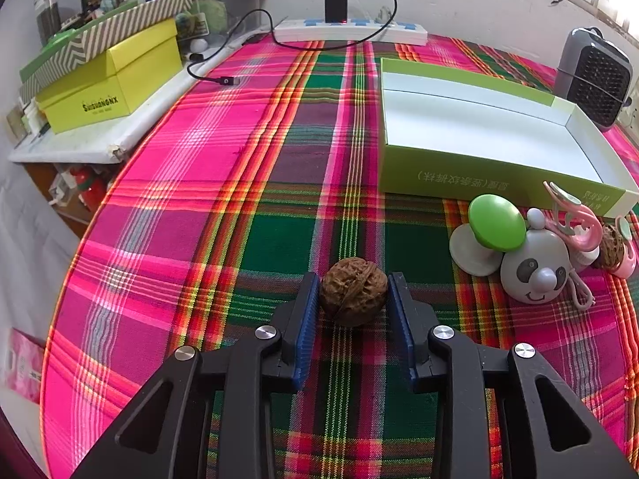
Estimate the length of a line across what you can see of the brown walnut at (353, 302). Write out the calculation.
Real size ≈ 3.1 cm
Edges: (353, 256), (353, 327)
Size in pixels = 327 − 256 = 71 px
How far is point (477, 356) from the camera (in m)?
0.06
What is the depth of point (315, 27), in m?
0.36
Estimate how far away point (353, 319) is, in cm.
10.6
